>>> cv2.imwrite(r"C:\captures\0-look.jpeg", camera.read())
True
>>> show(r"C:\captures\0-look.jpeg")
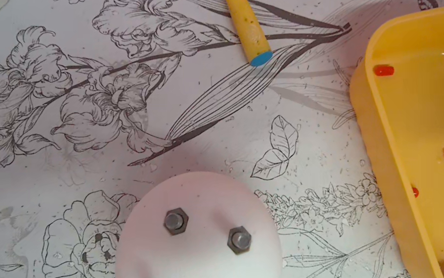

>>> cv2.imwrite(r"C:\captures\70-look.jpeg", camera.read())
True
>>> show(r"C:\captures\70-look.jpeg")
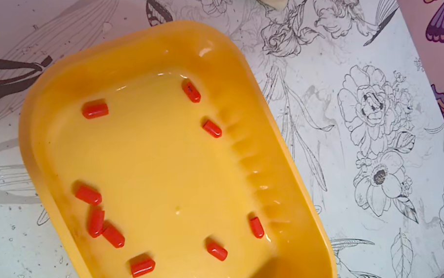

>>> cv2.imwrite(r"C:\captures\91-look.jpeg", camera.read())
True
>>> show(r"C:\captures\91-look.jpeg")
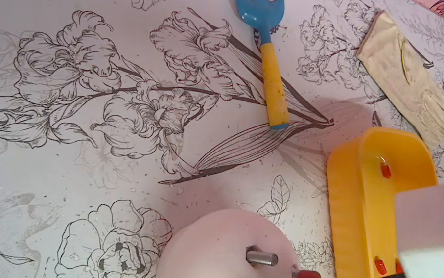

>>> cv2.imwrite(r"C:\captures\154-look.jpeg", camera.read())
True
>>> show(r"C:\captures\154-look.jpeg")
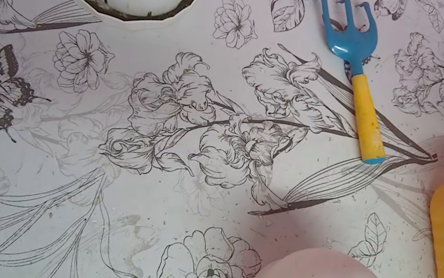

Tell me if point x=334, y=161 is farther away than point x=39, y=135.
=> yes
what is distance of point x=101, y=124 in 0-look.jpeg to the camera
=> 32.6 centimeters
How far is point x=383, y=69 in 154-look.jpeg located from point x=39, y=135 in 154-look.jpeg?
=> 41.7 centimeters
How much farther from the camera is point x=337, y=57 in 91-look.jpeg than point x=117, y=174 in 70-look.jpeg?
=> 24.4 centimeters
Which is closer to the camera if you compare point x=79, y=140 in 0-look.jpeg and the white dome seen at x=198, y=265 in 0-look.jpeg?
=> the white dome seen at x=198, y=265 in 0-look.jpeg
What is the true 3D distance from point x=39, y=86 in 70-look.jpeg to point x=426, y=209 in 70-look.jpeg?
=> 46.1 centimeters
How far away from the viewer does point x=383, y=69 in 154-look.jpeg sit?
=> 44.0 centimeters
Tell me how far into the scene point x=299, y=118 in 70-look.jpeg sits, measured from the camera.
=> 36.1 centimeters
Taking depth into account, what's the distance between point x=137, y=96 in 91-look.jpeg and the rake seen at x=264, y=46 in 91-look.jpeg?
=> 17.5 centimeters
